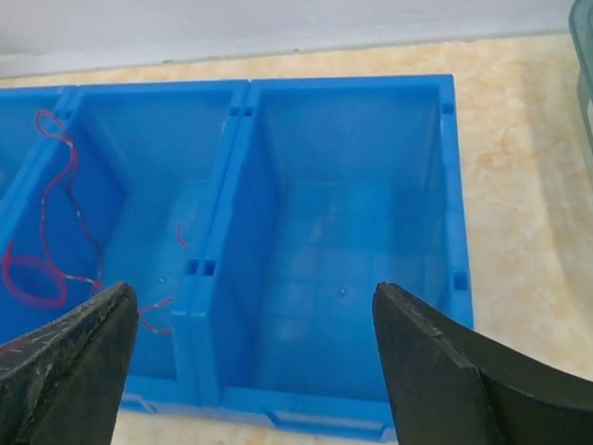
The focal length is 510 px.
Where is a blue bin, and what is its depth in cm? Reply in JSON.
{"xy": [341, 211], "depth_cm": 44.5}
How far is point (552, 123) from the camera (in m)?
0.471
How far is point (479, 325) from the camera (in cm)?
36.9
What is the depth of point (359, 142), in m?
0.419
